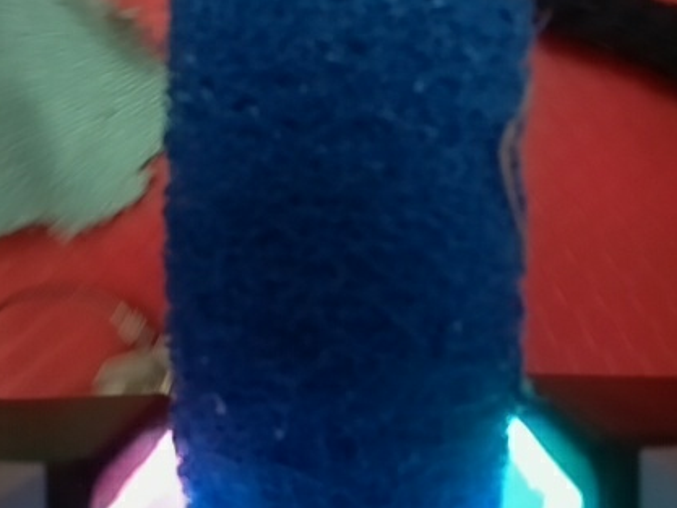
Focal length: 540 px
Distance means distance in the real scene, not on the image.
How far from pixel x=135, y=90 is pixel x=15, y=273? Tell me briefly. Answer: Approximately 6.7 cm.
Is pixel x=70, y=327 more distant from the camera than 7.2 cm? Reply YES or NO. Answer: YES
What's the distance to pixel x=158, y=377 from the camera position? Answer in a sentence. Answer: The depth is 15.6 cm.
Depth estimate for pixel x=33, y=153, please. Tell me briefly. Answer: Roughly 13.8 cm.
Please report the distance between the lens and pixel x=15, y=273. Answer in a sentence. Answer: I'd estimate 15.4 cm.
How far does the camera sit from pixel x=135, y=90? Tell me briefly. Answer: Maybe 13.9 cm.
